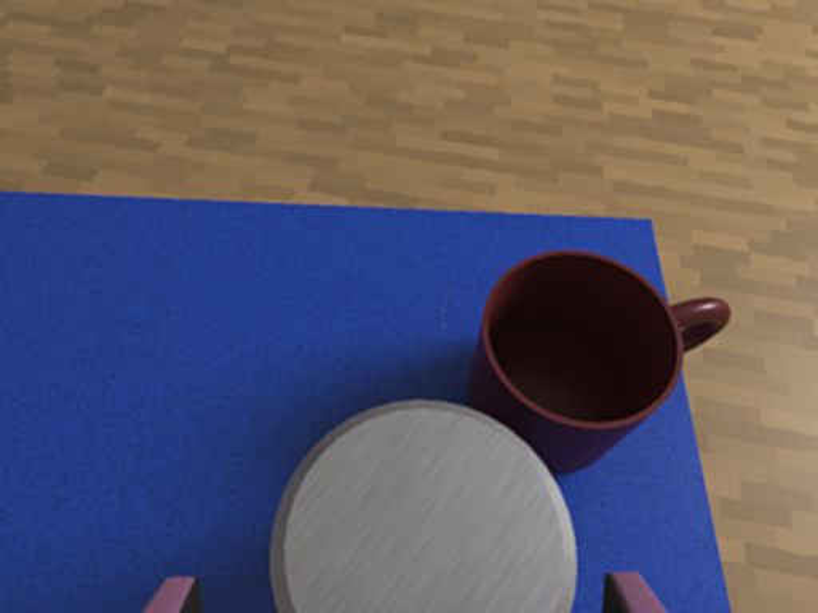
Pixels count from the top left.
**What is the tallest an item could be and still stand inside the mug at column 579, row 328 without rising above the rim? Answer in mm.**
62 mm

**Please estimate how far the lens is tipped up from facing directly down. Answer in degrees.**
30 deg

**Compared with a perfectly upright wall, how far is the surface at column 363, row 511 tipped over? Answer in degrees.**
90 deg

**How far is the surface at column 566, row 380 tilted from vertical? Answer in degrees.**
90 deg

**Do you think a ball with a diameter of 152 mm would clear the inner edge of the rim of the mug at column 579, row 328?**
nope

